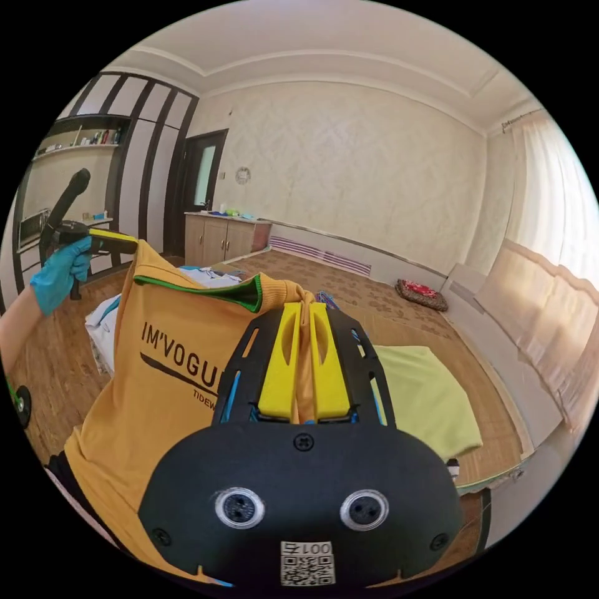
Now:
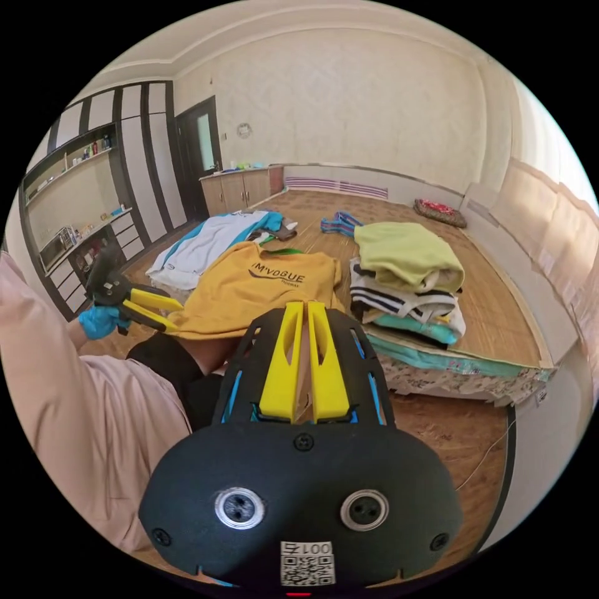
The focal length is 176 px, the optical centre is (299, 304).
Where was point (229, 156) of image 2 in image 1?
[221, 198]
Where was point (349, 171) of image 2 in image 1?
[336, 242]
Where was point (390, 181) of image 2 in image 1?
[375, 258]
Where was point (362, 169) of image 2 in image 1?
[350, 242]
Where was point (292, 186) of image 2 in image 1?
[276, 246]
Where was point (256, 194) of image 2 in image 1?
[237, 247]
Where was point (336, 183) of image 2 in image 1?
[320, 253]
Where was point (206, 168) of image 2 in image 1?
[196, 203]
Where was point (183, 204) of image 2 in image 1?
[164, 233]
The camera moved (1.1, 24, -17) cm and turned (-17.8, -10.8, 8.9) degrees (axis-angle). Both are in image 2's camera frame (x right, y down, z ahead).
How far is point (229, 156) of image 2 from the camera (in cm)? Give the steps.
Same point in image 1: (221, 198)
Lens distortion: too large to triangulate
Depth ≈ 211.5 cm
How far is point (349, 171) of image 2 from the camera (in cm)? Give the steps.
Same point in image 1: (336, 242)
Lens distortion: too large to triangulate
Depth ≈ 187.6 cm
